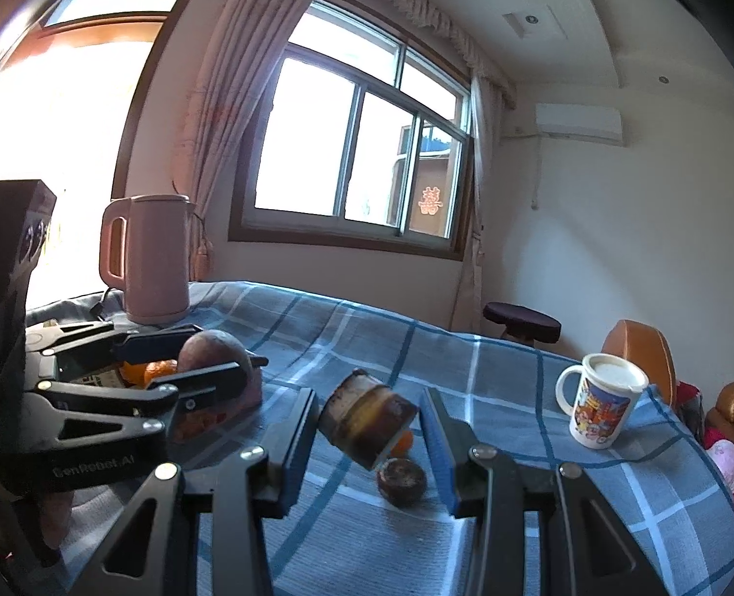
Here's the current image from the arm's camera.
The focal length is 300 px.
How far off is the spot at <304, 129> from whoever took this picture? Answer in meters.
=> 1.36 m
Check whether the distance from the camera to the spot at <139, 449> is below 0.03 m.
=> No
Compare the spot at <480, 294> with the spot at <556, 270>: which one is closer to the camera?
=> The spot at <556, 270>
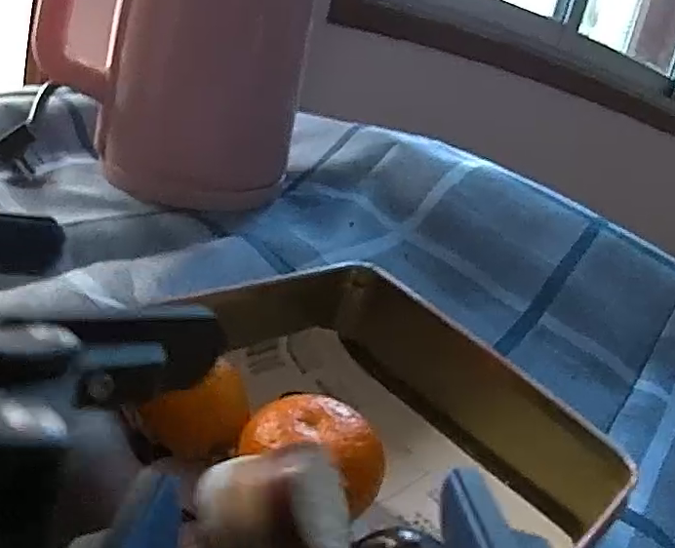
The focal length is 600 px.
How far off is the spot at <496, 228> from whoever took this picture? Answer in meters.
=> 0.39 m
Check whether the distance from the camera to the spot at <661, 529> is below 0.45 m.
=> Yes
Compare the spot at <81, 183> with the spot at <648, 452>: which one is closer to the camera?
=> The spot at <648, 452>
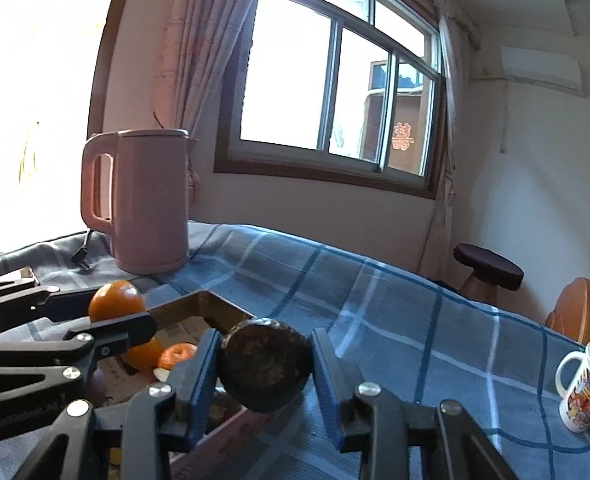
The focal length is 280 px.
How far off is the spot at <130, 106> from whoever took this picture? Answer in meters.
=> 0.87 m
Check whether the distance from the camera to the spot at <288, 479> is below 0.35 m.
=> Yes
Compare the spot at <384, 290> with the spot at <208, 388>: which one is closer to the camera?
=> The spot at <208, 388>
